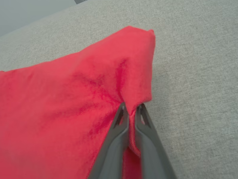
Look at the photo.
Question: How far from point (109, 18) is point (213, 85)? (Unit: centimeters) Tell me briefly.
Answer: The distance separating point (213, 85) and point (109, 18) is roughly 18.7 cm.

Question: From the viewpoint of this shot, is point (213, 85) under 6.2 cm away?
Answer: Nope

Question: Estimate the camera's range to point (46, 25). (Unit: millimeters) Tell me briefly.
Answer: The distance from the camera to point (46, 25) is 308 mm.

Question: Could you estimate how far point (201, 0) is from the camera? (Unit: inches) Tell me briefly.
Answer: From where the picture was taken, point (201, 0) is about 8.0 in away.

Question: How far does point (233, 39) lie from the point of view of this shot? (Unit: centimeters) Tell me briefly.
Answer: From the lens, point (233, 39) is about 15.8 cm away.

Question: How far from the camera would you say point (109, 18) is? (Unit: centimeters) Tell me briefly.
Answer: Along the camera's viewing axis, point (109, 18) is 24.5 cm out.

